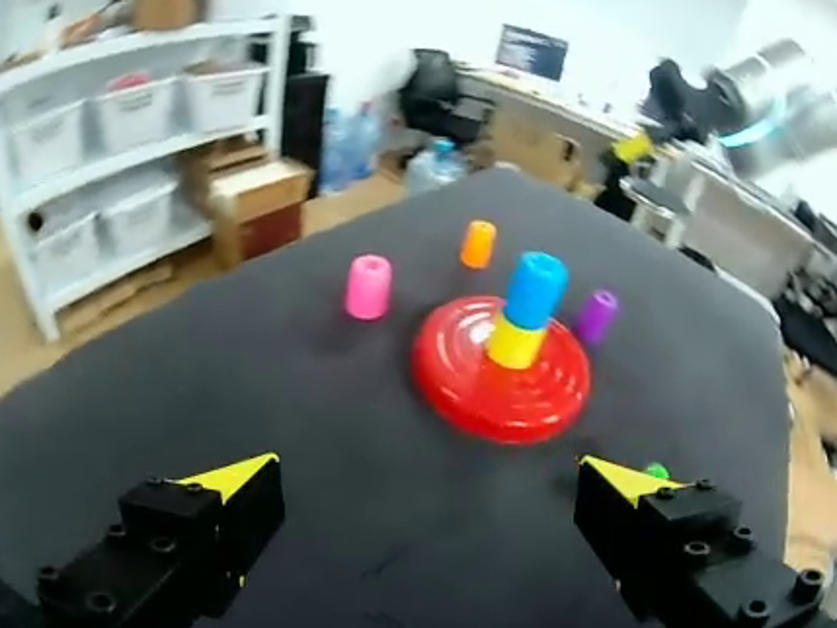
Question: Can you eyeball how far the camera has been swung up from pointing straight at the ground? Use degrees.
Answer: 51 deg

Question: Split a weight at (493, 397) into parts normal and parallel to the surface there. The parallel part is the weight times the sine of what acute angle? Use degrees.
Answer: 4 deg

